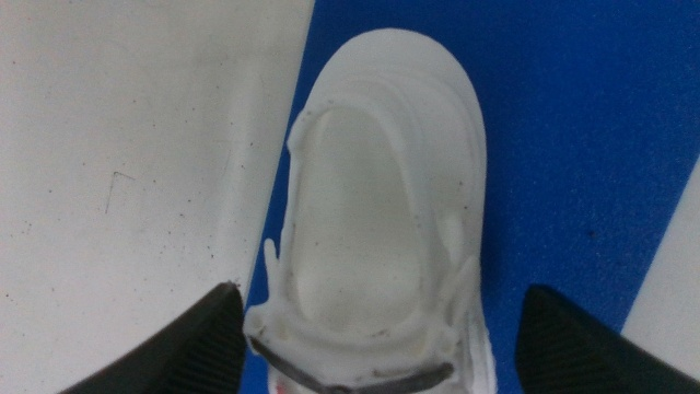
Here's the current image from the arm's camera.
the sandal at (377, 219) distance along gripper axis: 2 centimeters
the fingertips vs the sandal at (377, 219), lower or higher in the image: lower
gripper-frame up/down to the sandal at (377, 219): 2 centimeters up
